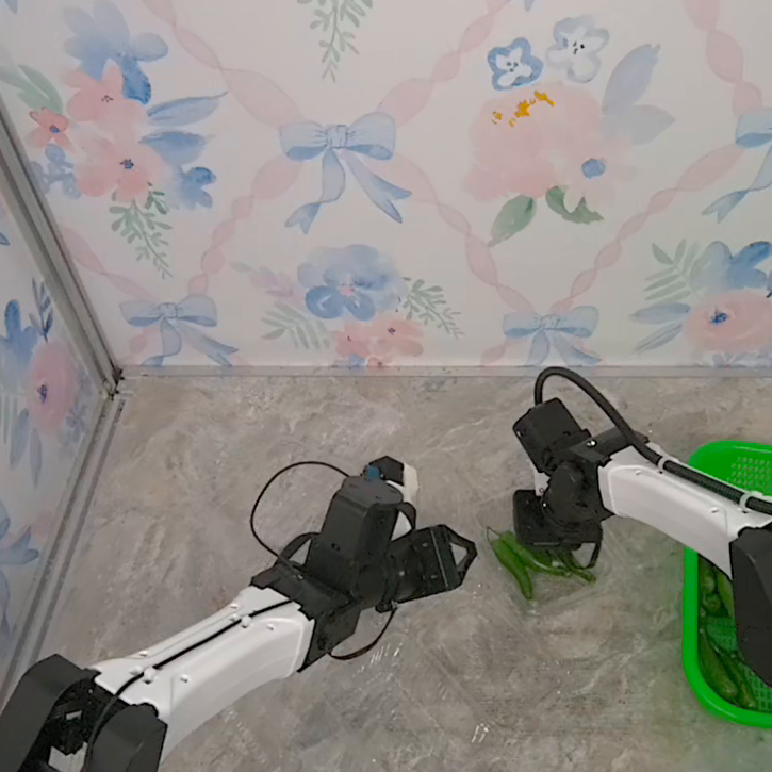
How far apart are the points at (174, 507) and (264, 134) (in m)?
0.495
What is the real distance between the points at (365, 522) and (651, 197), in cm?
63.4
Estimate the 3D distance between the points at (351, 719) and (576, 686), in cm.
25.9
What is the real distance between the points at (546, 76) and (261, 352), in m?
0.584
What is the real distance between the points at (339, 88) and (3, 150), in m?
0.406
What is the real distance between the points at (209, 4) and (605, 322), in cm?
67.0
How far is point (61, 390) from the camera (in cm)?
114.1
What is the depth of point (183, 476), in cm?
111.1
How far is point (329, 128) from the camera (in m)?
0.968
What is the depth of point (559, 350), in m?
1.241
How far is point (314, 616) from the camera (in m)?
0.627
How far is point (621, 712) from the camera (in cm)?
90.1
